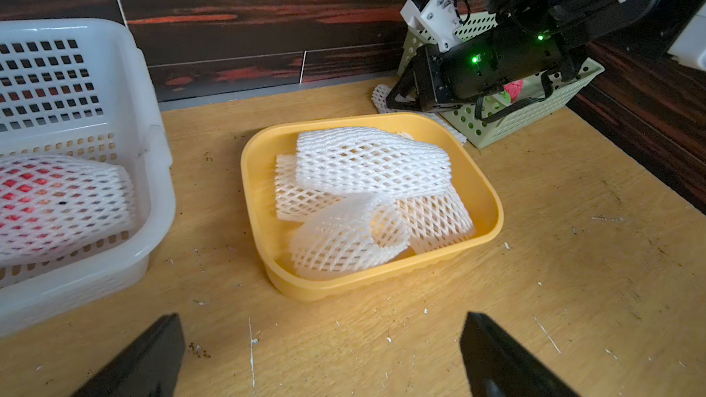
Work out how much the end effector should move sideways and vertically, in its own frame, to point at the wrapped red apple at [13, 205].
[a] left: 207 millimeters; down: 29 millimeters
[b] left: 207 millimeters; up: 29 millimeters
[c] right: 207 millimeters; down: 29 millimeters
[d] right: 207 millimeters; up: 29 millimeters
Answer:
[a]
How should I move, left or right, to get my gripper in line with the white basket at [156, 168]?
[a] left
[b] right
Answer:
[a]
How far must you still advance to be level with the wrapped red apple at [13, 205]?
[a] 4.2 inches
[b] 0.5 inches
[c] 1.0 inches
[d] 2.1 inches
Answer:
[a]
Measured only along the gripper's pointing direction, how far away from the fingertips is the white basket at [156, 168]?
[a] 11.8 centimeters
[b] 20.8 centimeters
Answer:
[a]
